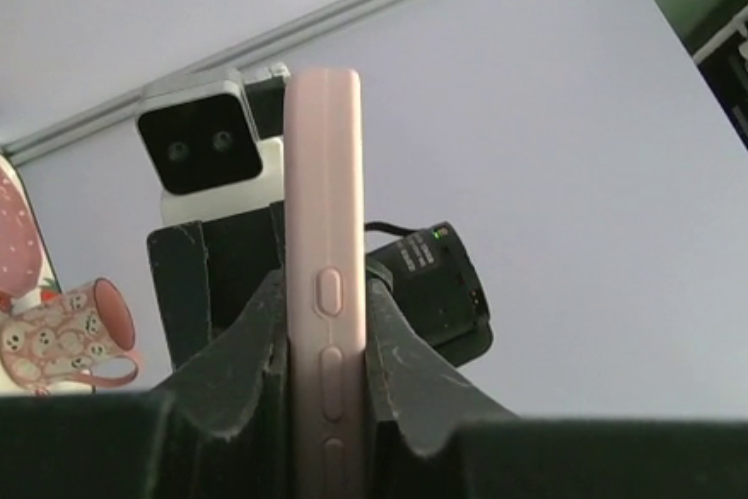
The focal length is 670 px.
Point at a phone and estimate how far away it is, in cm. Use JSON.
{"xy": [325, 173], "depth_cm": 10.2}
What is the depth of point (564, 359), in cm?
85.9
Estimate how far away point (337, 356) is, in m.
0.098
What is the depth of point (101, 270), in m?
0.939
